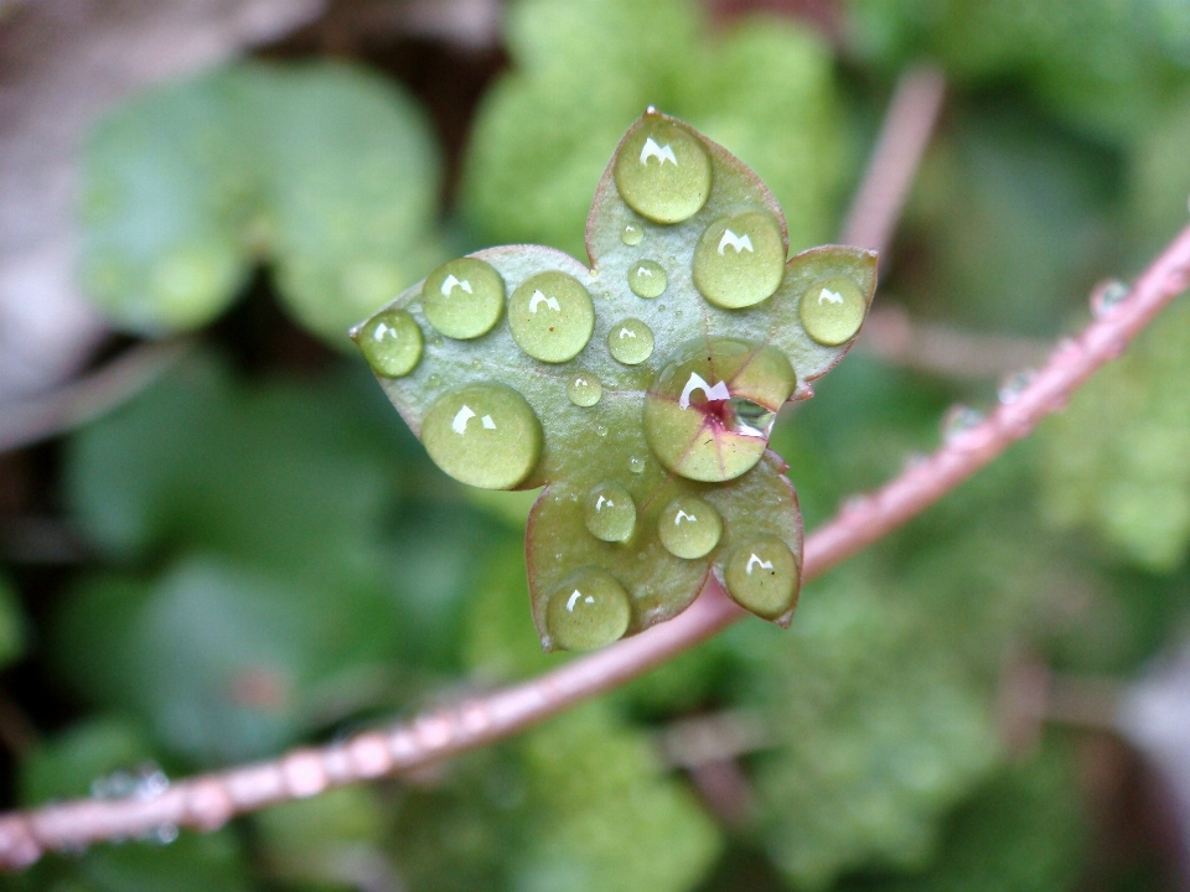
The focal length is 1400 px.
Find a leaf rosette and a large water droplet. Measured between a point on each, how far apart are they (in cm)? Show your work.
Leaf rosette: pixel (631, 384), depth ≈ 4.9 cm
Large water droplet: pixel (717, 408), depth ≈ 4.8 cm
Difference across the image ≈ 0.3 cm
Depth difference = 4.9 - 4.8 = 0.1 cm
Total distance = √(difference across the image² + depth difference²) = √(0.3² + 0.1²) = 0.3 cm
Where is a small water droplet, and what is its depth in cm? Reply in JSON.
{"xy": [484, 435], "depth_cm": 4.7}
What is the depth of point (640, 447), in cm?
4.9
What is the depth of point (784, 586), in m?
0.05
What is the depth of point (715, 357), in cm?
4.9
